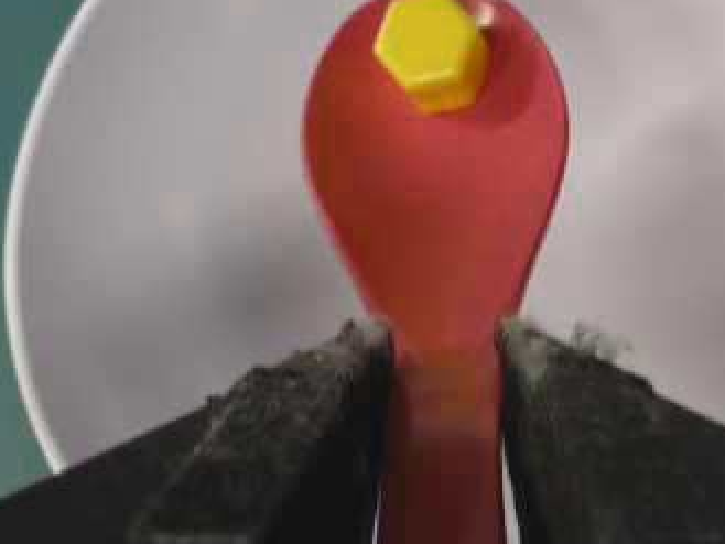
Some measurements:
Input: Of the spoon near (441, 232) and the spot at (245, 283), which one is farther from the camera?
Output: The spot at (245, 283)
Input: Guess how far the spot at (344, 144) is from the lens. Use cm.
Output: 18.7 cm
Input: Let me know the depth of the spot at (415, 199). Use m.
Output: 0.183 m
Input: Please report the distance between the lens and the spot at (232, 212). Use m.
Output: 0.264 m
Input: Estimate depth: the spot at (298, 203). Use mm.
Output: 268 mm
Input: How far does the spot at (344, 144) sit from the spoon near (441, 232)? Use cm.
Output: 1.8 cm
